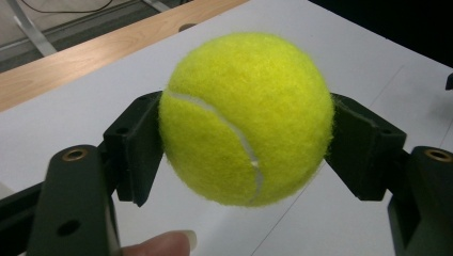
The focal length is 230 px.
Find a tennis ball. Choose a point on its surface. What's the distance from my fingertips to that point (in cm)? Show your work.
Where the fingertips would meet: at (236, 118), depth ~ 10.8 cm
Tennis ball: at (246, 107), depth ~ 7.4 cm
Ahead = object depth - fingertip depth = 7.4 - 10.8 = -3.4 cm
Right of the fingertips ~ 0.2 cm
Down from the fingertips ~ -0.2 cm
Distance = sqrt(ahead**2 + right**2 + down**2) = sqrt((-3.4)**2 + 0.2**2 + (-0.2)**2) = 3.4 cm
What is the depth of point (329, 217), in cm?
22.6
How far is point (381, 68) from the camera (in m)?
0.38
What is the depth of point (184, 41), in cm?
37.4
